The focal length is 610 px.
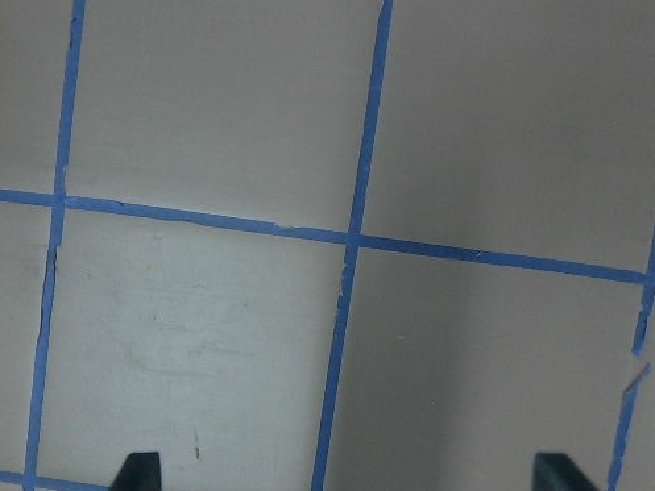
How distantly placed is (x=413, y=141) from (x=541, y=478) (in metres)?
0.37

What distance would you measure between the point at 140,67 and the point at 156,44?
2.2 cm

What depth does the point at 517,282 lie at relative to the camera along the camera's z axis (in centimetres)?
49.7

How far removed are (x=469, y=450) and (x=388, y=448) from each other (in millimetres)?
67

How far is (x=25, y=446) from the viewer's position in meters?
0.50

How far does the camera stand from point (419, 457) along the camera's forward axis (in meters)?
0.51

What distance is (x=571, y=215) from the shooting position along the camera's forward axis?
19.44 inches

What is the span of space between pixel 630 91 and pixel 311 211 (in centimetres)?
26.6

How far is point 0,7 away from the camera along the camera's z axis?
0.47 meters

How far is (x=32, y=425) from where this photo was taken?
49.5cm

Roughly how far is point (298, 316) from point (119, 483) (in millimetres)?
368

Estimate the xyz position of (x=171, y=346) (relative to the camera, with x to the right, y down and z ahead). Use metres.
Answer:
(-0.127, 0.083, 0.493)

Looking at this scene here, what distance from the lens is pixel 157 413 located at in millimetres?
497

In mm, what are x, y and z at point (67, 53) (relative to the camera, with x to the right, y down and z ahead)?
(-205, -152, 471)

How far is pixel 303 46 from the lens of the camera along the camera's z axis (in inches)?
18.75

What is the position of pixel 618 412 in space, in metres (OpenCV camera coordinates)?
(0.237, 0.137, 0.509)

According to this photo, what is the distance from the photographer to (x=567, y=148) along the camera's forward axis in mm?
489

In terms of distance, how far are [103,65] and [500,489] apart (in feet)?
1.54
